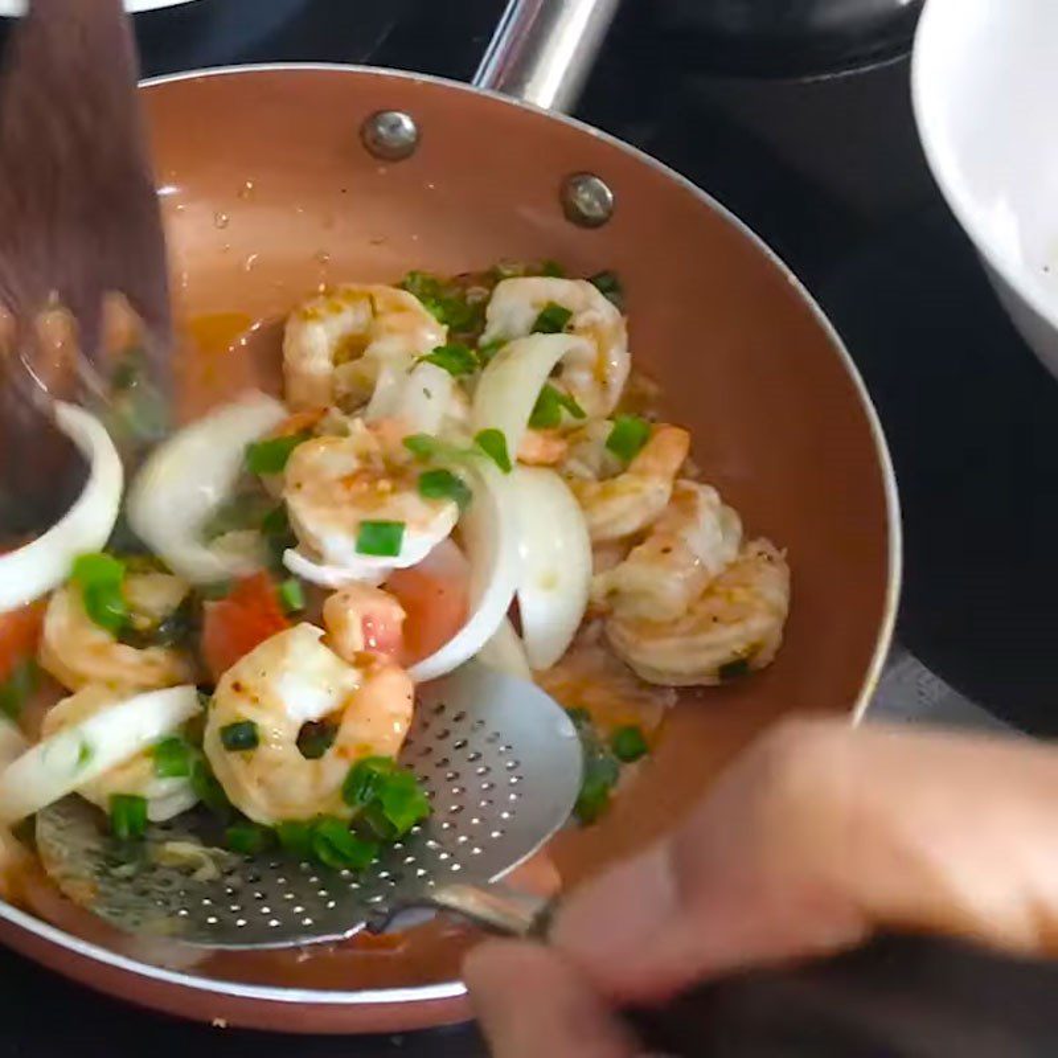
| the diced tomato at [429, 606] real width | 2 cm |
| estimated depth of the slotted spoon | 48 cm |
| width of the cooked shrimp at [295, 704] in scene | 4 cm |
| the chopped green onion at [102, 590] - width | 1 cm |
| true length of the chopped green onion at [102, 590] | 2 cm |
